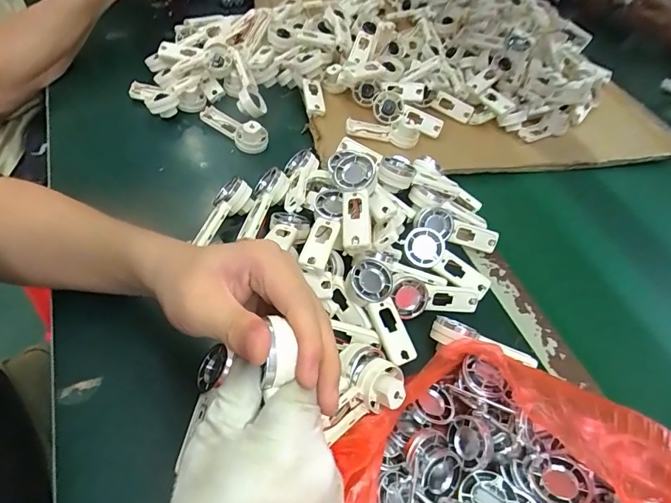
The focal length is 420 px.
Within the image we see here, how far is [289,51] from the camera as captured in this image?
0.57m

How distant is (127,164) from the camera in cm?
59.2

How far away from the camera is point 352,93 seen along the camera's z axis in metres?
0.58

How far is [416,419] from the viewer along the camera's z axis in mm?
334

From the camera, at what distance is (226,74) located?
0.57 meters

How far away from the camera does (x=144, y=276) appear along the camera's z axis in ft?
0.90

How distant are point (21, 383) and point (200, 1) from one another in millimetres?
663

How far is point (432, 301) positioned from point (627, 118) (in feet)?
1.58

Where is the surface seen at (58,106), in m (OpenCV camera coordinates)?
(-0.399, -0.209, 0.609)

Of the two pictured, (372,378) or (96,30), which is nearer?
(372,378)

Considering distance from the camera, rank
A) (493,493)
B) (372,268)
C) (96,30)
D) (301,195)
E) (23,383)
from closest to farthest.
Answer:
(493,493) → (372,268) → (301,195) → (23,383) → (96,30)

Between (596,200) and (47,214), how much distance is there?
2.167 feet

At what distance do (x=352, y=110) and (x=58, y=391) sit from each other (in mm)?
469

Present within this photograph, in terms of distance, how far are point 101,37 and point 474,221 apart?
62.5 centimetres

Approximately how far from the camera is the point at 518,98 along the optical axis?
59.9cm

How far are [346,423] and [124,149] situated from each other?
0.49 meters

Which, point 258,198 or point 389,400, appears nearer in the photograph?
point 389,400

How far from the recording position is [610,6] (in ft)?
2.66

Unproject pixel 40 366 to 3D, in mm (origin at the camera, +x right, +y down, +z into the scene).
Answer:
(-350, 137, 502)

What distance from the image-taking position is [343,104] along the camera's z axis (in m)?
0.59

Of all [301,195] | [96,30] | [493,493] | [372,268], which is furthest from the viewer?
[96,30]

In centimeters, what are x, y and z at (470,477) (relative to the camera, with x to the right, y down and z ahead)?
(9.8, 16.3, 30.6)
